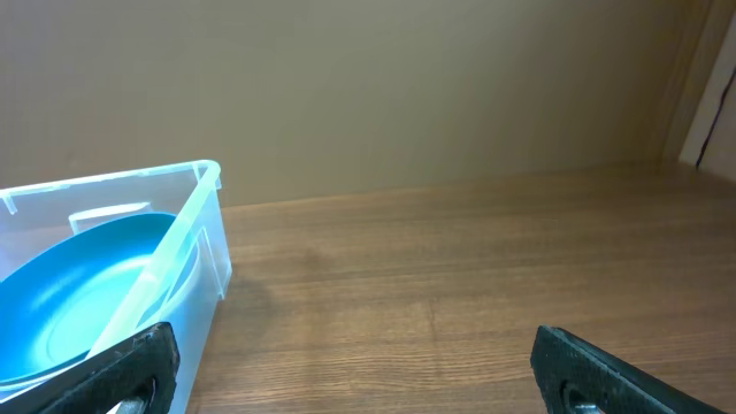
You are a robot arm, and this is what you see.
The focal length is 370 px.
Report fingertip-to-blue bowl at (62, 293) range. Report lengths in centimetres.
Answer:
43.4
